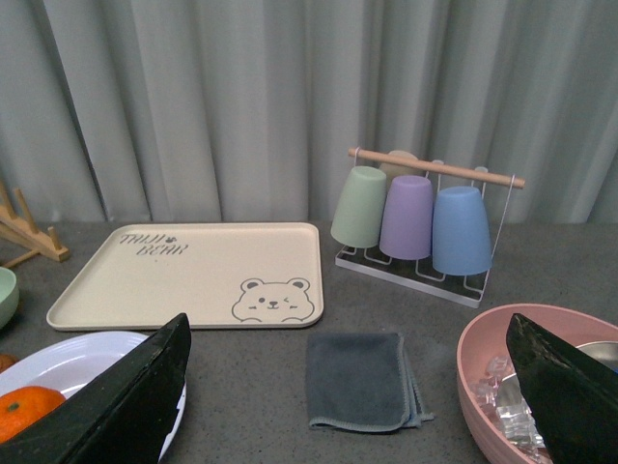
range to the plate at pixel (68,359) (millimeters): 434
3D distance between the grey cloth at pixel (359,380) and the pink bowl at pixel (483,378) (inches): 5.1
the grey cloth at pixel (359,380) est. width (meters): 0.123
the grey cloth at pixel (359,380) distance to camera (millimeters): 432
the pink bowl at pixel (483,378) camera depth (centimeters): 40.2
